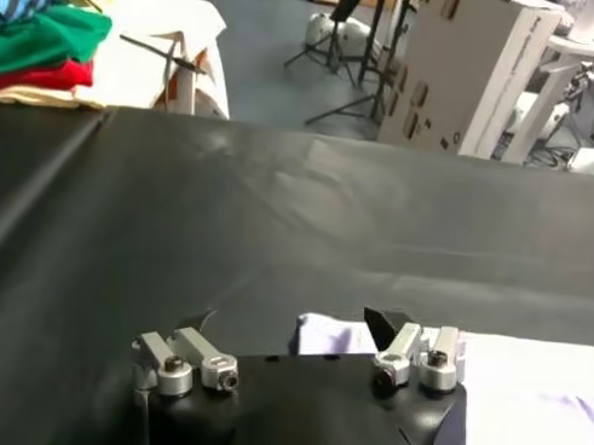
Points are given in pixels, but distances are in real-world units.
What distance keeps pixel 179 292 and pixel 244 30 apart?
3800mm

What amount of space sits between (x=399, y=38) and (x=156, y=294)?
2.077 m

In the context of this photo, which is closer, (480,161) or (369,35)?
(480,161)

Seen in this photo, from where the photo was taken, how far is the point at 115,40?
22.00 inches

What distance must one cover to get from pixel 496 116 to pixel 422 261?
1045 mm

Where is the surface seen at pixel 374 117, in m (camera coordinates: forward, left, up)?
(2.174, -0.415, 0.565)

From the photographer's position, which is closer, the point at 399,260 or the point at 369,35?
the point at 399,260

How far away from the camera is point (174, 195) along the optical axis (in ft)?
1.027

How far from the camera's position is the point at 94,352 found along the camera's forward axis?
7.94 inches

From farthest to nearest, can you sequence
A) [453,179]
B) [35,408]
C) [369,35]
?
[369,35] → [453,179] → [35,408]

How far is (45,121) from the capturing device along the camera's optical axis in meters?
0.363

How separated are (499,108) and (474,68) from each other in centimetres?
13.8

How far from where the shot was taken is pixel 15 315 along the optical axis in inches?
8.22

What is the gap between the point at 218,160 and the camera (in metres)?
0.363

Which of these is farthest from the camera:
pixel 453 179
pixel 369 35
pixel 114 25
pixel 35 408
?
pixel 369 35

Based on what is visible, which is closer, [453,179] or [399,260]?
[399,260]

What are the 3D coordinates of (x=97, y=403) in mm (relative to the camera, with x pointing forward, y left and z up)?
(183, 95, -86)

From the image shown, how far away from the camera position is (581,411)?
0.743 ft

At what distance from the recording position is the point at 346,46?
332.6 centimetres

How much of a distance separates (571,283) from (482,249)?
0.225 feet

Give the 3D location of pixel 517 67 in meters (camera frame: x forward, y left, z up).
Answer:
(1.083, -0.586, 0.414)

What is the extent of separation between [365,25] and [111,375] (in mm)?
3602

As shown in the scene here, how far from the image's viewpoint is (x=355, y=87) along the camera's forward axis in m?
2.923
